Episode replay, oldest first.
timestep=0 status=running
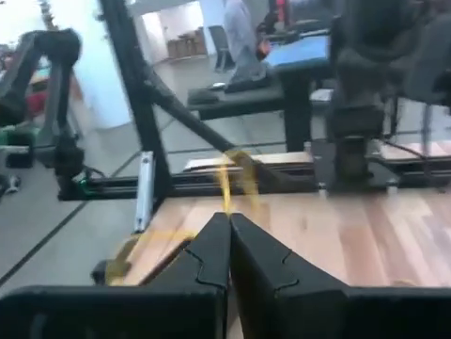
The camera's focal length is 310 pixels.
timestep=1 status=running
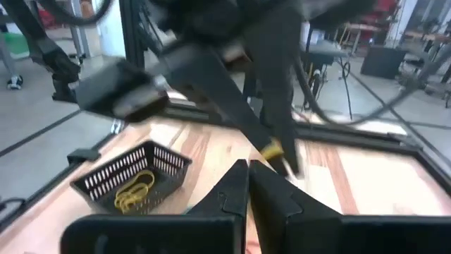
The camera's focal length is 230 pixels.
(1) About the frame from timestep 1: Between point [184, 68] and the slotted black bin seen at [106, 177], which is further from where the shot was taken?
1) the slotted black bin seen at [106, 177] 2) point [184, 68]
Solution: 1) the slotted black bin seen at [106, 177]
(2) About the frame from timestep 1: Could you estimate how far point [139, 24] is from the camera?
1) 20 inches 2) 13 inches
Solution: 1) 20 inches
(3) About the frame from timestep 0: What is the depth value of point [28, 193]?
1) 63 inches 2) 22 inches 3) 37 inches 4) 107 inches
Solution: 4) 107 inches
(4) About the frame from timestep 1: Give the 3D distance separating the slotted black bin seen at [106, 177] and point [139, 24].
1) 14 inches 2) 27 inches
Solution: 1) 14 inches
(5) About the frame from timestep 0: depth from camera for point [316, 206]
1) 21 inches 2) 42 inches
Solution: 1) 21 inches
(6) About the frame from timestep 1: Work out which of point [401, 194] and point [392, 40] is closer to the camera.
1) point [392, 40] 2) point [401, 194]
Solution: 2) point [401, 194]
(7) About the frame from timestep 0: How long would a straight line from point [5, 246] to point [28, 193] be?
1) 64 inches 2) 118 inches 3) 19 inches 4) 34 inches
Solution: 4) 34 inches
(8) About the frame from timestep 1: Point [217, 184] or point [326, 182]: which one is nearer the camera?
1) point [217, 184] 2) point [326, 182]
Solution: 1) point [217, 184]
